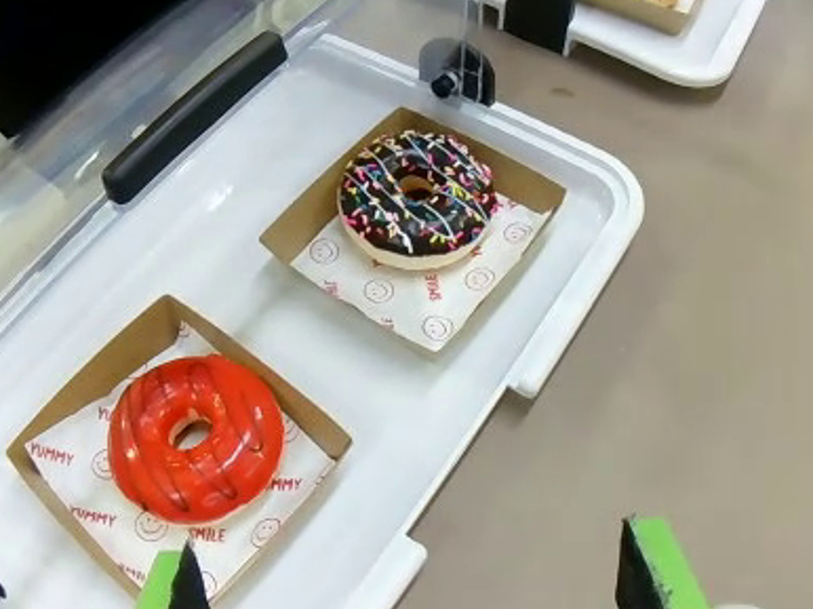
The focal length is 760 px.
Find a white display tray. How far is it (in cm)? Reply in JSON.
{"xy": [312, 601], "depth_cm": 36.0}
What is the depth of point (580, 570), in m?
0.38
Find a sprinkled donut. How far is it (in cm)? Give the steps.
Location: (415, 194)
Endpoints: (362, 151), (471, 250)
Size in pixels = sqrt((471 - 362)**2 + (250 - 151)**2) = 147 px
True size ~ 9.1 cm
Depth = focal length * true size / size in pixels = 760 * 9.1 / 147 = 47.0 cm
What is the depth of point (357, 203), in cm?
44.7
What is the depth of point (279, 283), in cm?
45.9
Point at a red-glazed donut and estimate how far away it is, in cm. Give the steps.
Location: (199, 483)
Endpoints: (114, 479), (273, 400)
Size in pixels = sqrt((273 - 114)**2 + (479 - 400)**2) = 178 px
True size ~ 9.2 cm
Depth = focal length * true size / size in pixels = 760 * 9.2 / 178 = 39.3 cm
